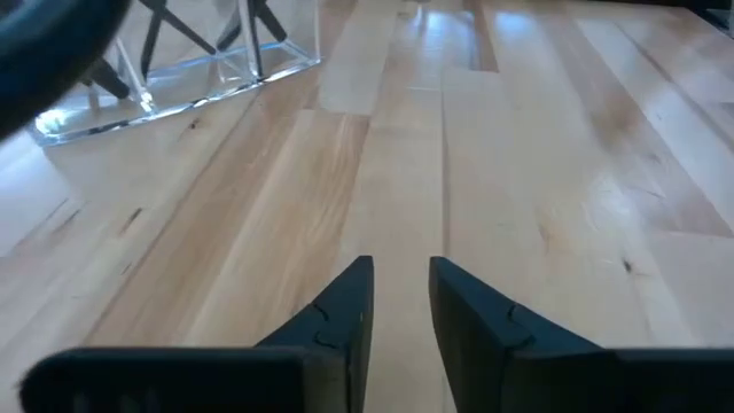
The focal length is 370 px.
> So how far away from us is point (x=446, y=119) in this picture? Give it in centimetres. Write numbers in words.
twenty-three centimetres
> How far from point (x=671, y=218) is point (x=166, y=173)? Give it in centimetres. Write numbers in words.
twenty-five centimetres
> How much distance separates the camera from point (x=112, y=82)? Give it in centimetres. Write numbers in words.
twenty-two centimetres
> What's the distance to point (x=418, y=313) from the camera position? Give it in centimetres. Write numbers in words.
fourteen centimetres
